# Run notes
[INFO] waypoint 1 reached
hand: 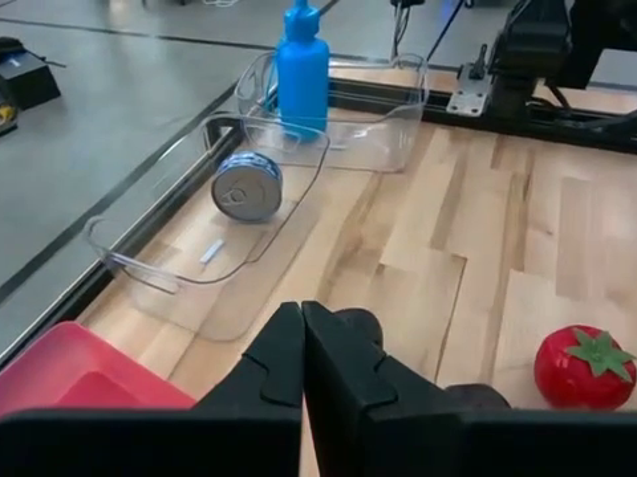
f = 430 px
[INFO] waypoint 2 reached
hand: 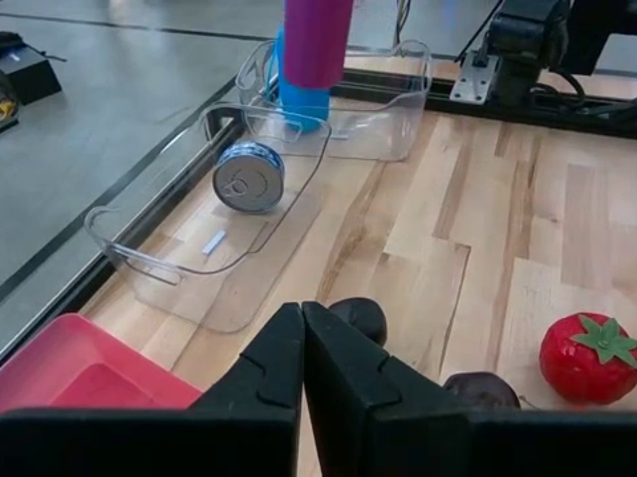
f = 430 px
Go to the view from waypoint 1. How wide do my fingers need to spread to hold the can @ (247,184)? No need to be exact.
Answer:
8 cm
